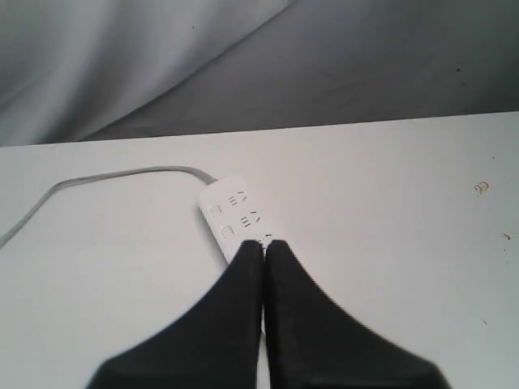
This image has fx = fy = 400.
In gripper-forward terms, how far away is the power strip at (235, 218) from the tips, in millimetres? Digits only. 346
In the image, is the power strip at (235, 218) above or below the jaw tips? above
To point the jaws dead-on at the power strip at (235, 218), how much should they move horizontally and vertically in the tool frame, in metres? left by 0.027 and down by 0.146
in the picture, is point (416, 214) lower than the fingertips no
